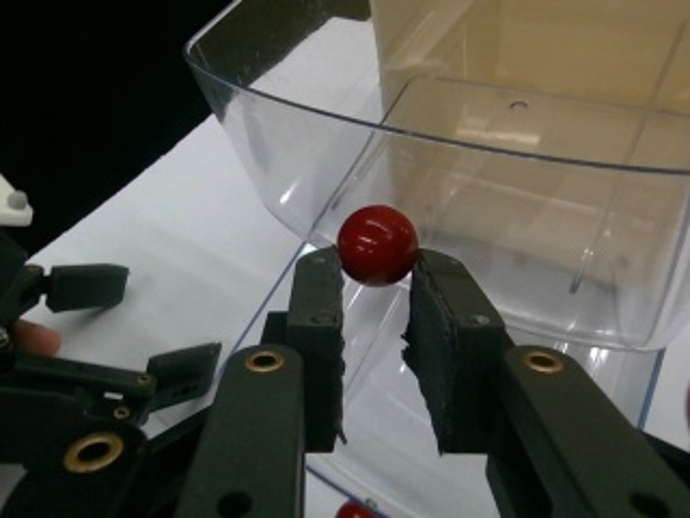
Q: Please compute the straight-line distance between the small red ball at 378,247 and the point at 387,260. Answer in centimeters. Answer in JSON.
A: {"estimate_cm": 0.3}
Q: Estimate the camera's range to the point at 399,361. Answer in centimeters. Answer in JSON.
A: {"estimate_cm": 21.9}
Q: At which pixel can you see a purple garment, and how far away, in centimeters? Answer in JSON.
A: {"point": null, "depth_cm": null}
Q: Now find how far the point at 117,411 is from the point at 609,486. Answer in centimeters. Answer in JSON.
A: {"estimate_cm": 16.9}
